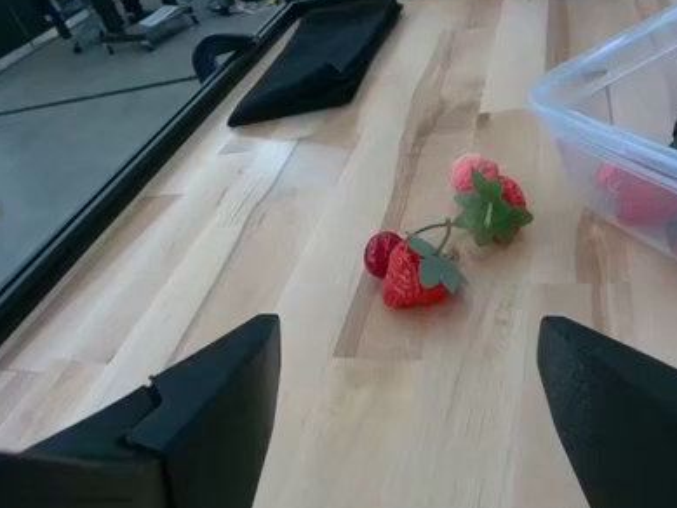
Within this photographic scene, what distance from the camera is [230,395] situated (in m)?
0.077

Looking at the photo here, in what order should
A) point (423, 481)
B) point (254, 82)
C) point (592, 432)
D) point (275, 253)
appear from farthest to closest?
point (254, 82)
point (275, 253)
point (423, 481)
point (592, 432)

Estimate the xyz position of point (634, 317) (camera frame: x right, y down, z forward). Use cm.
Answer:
(12.8, 2.8, 23.9)

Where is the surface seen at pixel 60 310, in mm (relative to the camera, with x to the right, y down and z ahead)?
(-184, 37, 381)

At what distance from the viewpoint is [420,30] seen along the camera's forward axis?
581 millimetres

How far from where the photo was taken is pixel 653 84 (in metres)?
0.300

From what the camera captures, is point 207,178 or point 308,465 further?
point 207,178

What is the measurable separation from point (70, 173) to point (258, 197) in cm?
269.0

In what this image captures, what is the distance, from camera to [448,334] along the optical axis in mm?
264

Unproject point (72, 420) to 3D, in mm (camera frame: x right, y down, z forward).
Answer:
(-137, 86, 297)

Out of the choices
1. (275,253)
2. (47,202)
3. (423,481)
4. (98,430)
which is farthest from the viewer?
(47,202)

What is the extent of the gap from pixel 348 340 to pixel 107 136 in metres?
3.032

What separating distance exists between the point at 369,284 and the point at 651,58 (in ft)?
0.640

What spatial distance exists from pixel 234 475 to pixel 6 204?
3.115 meters

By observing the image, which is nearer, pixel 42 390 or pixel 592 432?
pixel 592 432

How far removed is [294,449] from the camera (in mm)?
243

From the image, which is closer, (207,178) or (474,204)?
(474,204)

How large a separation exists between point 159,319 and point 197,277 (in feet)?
0.120

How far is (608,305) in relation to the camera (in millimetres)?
248

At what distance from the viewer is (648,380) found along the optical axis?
2.95 inches

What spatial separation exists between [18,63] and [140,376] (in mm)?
5344

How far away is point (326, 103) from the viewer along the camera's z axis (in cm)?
50.6

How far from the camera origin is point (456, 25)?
56.4 cm
